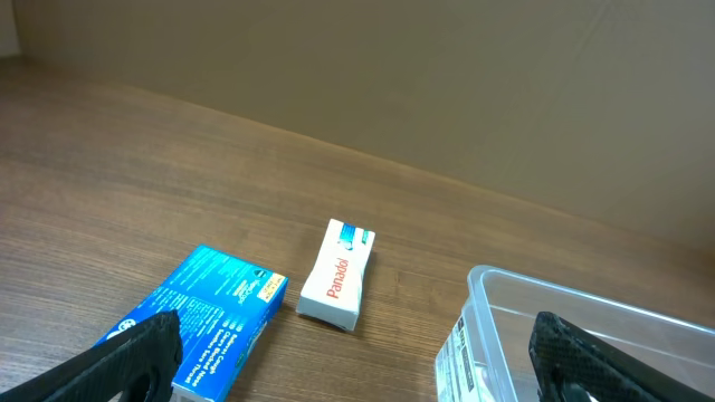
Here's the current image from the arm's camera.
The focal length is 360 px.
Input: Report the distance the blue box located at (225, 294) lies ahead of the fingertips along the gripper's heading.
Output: About 0.133 metres.
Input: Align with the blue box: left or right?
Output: Left.
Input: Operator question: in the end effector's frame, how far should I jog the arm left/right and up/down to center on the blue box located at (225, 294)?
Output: Left: 0.095 metres, then down: 0.101 metres.
